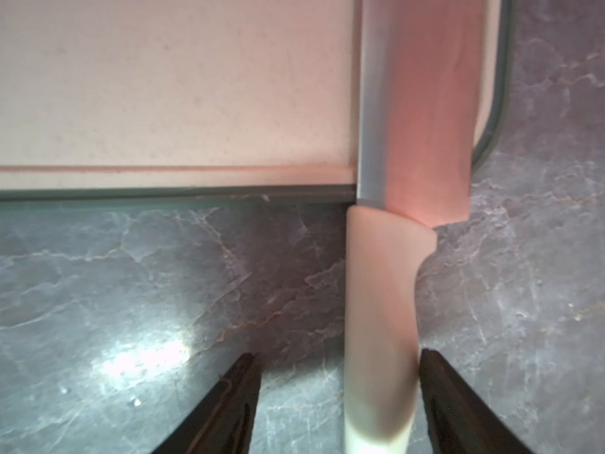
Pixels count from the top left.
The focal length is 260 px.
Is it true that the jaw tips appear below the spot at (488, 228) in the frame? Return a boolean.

true

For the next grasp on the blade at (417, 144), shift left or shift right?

right

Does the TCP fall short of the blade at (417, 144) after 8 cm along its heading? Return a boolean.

false

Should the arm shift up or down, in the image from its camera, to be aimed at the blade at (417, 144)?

up

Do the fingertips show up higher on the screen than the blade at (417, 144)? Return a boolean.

false

